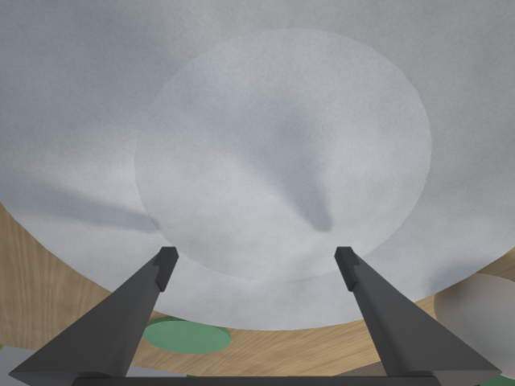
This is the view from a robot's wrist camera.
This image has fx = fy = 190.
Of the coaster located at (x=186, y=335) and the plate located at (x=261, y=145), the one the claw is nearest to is the plate.
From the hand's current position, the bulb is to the right.
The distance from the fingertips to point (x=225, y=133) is six centimetres.
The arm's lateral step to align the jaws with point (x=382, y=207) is seven centimetres to the right.
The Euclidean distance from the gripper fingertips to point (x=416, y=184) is nine centimetres.
